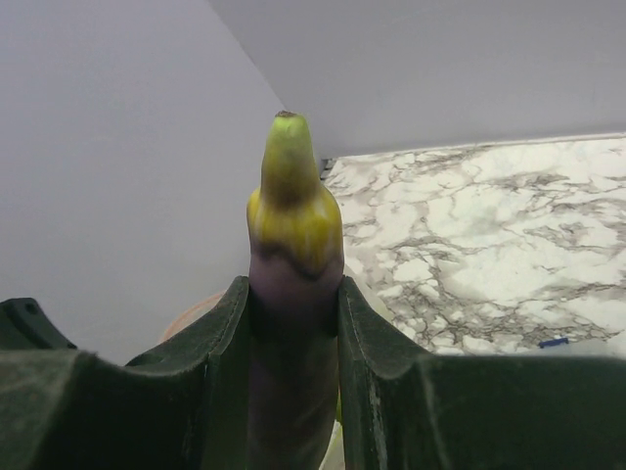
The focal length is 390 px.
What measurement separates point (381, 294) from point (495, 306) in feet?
0.51

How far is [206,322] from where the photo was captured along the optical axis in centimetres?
10.0

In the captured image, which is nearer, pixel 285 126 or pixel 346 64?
pixel 285 126

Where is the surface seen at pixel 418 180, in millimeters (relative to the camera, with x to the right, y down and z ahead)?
(178, -98, 668)

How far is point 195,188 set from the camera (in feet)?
2.14

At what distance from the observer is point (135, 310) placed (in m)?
0.59

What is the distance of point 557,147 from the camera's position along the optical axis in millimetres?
560

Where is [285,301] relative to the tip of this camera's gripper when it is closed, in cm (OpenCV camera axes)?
(-0.3, 0.0, -3.3)

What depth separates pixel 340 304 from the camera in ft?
0.40

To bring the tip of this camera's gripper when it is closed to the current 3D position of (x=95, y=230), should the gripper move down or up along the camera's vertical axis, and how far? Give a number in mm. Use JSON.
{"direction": "up", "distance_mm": 29}

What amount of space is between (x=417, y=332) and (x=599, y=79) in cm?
39.7

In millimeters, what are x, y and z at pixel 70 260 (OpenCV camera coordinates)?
(-333, 32, 517)

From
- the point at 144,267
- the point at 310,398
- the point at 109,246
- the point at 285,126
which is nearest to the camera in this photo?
the point at 285,126

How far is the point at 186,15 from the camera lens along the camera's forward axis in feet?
2.02

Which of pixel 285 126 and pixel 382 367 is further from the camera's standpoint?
pixel 285 126

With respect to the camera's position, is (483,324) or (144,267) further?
(144,267)

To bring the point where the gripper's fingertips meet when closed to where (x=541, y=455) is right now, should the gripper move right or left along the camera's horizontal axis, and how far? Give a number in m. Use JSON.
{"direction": "right", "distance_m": 0.023}

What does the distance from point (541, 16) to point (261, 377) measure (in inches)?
20.94

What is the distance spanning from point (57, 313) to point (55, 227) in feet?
0.38

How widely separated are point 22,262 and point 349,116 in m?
0.57

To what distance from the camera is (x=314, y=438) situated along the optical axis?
148 millimetres

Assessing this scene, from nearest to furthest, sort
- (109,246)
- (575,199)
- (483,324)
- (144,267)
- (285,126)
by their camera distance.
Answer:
1. (285,126)
2. (483,324)
3. (575,199)
4. (109,246)
5. (144,267)

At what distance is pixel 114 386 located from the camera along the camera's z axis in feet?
0.14

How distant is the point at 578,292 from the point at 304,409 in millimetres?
419

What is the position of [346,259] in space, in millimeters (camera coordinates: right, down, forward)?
(52, 38, 642)

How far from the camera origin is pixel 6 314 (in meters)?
0.19

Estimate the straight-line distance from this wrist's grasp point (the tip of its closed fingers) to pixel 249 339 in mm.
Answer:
30
